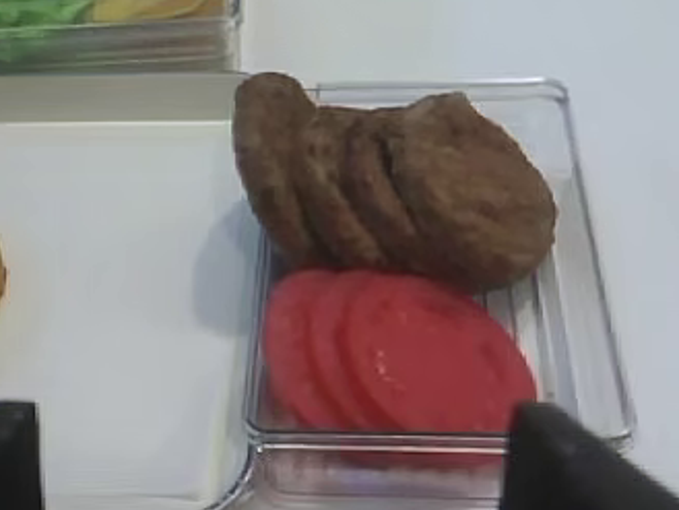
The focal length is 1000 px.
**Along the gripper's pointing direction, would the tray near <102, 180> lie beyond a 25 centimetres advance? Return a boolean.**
true

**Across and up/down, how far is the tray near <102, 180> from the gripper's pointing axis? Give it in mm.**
Go 84 millimetres to the left and 76 millimetres down.

